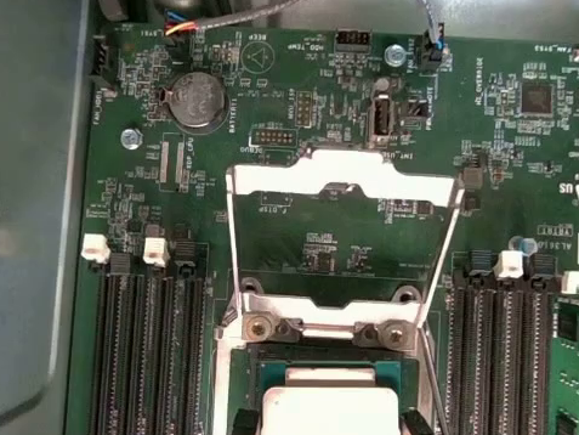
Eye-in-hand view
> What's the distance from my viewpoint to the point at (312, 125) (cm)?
17.5 cm
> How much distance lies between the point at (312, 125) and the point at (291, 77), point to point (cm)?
2.0 cm
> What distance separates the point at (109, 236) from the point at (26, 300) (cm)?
3.6 cm
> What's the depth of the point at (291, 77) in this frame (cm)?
17.7 cm
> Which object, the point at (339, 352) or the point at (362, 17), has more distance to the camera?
the point at (362, 17)
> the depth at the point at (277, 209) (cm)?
17.3 cm
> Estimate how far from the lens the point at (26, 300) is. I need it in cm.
14.9 cm
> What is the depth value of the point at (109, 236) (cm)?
17.5 cm
